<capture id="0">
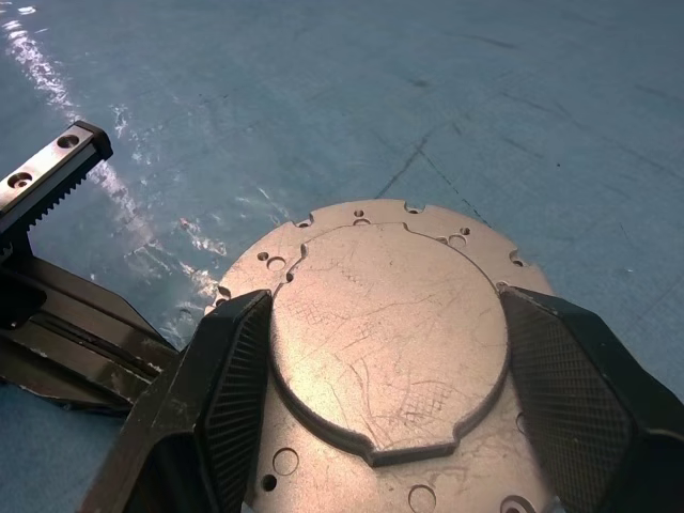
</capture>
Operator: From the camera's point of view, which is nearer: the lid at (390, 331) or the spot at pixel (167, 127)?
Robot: lid at (390, 331)
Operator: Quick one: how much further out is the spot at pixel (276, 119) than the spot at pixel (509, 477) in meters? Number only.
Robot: 0.155
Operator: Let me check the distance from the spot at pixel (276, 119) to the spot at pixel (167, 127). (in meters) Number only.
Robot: 0.062
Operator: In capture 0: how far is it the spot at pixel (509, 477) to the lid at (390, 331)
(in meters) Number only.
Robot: 0.037
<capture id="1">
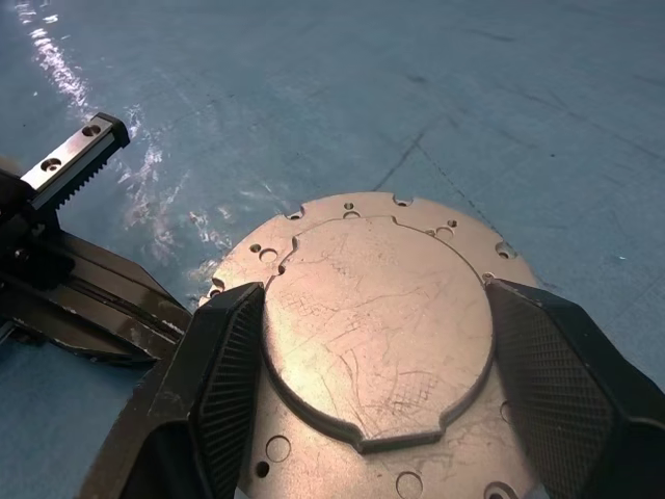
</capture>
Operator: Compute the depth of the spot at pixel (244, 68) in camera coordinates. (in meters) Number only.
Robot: 0.276
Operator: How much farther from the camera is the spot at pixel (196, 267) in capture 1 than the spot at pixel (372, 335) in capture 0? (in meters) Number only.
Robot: 0.078
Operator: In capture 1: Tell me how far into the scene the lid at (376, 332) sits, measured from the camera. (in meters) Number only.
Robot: 0.094
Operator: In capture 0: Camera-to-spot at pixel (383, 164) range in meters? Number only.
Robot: 0.209
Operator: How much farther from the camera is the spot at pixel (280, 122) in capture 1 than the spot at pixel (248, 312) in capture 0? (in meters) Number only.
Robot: 0.145
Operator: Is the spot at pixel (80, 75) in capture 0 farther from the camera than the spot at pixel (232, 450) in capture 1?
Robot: Yes
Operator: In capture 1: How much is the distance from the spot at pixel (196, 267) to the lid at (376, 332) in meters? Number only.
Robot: 0.105
